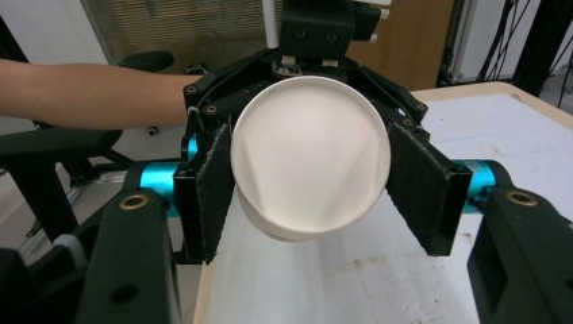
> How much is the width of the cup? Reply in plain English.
Maybe 5.4cm.
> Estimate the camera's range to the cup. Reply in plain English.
Roughly 10.0cm from the viewpoint.
